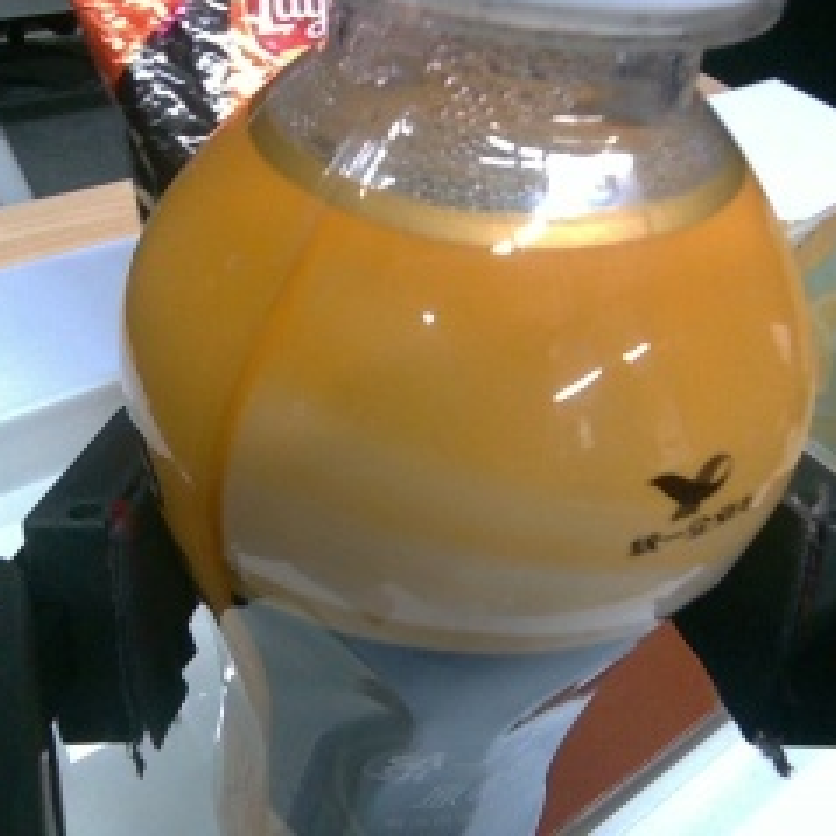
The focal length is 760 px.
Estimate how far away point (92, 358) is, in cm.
33.0
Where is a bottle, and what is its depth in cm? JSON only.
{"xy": [466, 334], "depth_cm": 5.7}
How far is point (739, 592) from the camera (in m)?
0.083
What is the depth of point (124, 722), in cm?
7.8
